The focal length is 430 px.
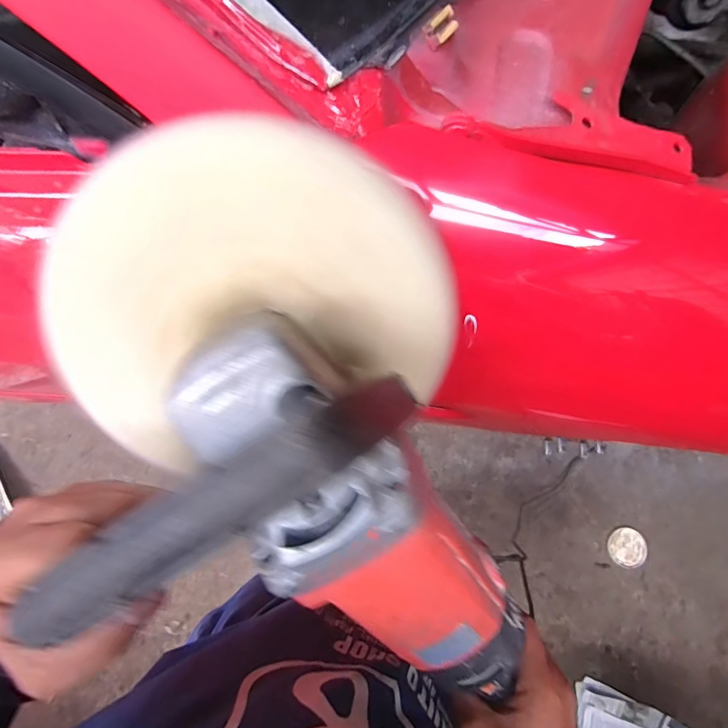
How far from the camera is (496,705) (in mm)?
286

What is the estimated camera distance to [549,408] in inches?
51.39

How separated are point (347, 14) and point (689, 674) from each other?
1.64m

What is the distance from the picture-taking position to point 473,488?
4.259 ft

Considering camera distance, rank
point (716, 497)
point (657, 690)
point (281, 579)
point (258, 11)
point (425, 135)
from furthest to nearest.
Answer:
point (716, 497)
point (657, 690)
point (425, 135)
point (258, 11)
point (281, 579)

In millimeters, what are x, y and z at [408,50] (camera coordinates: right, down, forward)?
(28, -193, 265)

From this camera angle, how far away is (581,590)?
4.028 ft

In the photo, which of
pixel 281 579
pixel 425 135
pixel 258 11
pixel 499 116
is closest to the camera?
pixel 281 579

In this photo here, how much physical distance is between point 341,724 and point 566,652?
1.27m

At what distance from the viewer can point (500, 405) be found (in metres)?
1.34

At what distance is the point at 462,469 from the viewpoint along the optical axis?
1.32 meters

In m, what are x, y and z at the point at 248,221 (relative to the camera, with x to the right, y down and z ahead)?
(-0.059, -0.073, 0.221)

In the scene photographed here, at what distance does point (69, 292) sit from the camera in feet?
0.74

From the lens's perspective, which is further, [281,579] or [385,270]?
[385,270]

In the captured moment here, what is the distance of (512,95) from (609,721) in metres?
1.26

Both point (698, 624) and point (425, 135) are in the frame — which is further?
point (698, 624)

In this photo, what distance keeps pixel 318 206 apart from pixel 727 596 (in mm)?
1622

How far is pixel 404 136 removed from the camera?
0.813 ft

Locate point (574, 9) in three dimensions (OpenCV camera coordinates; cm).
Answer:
(14.7, -24.8, 30.1)

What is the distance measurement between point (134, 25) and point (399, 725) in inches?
15.74

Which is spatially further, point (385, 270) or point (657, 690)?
point (657, 690)

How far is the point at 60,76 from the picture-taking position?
0.713ft

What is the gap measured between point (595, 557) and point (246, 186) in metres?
1.42
